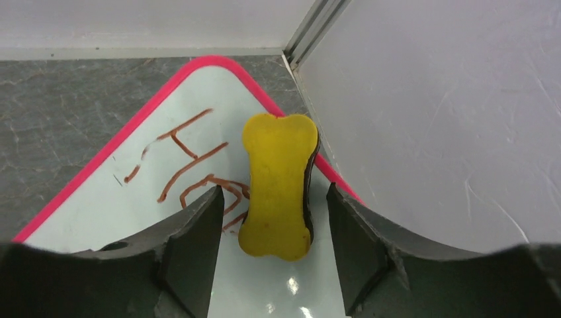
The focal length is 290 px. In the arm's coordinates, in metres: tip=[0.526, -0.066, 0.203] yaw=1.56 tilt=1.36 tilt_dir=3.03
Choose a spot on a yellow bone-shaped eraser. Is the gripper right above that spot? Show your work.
Yellow bone-shaped eraser: at (279, 138)
Spot straight below the gripper: (276, 192)
Offset right in the picture ≈ -0.010 m
Offset up in the picture ≈ 0.016 m
Picture right, in the arm's axes = (cos(yaw), sin(yaw)) = (cos(1.56), sin(1.56)) = (0.011, 1.000)
Picture up, in the arm's axes = (-sin(yaw), cos(yaw)) = (-1.000, 0.011)
Move = offset right × picture right + offset up × picture up = -0.010 × (0.011, 1.000) + 0.016 × (-1.000, 0.011) = (-0.016, -0.010) m
Target = tip + move = (0.526, -0.066) + (-0.016, -0.010) = (0.510, -0.076) m
Distance to move = √((-0.016)² + (-0.010)²) = 0.019 m
Lined up (within 0.02 m)? 0.019 < 0.02, so yes
